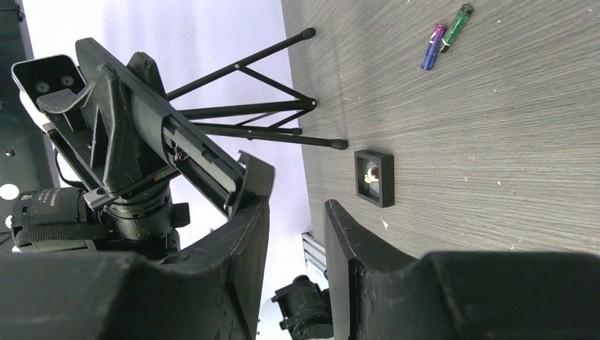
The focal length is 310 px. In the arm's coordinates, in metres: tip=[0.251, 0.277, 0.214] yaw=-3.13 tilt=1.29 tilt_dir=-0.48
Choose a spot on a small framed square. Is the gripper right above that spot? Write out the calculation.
Small framed square: at (373, 163)
Going straight down, the gripper lands at: (574, 161)
Offset right in the picture ≈ -0.216 m
Offset up in the picture ≈ -0.083 m
Picture right, in the arm's axes = (cos(yaw), sin(yaw)) = (cos(-3.13), sin(-3.13)) = (-1.000, -0.012)
Picture up, in the arm's axes = (-sin(yaw), cos(yaw)) = (0.012, -1.000)
Move = offset right × picture right + offset up × picture up = -0.216 × (-1.000, -0.012) + (-0.083) × (0.012, -1.000) = (0.215, 0.086) m
Goal = tip + move = (0.251, 0.277) + (0.215, 0.086) = (0.466, 0.363) m
Length of the move = √(0.215² + 0.086²) = 0.232 m
Lined up (within 0.02 m)? 0.232 ≥ 0.02, so no
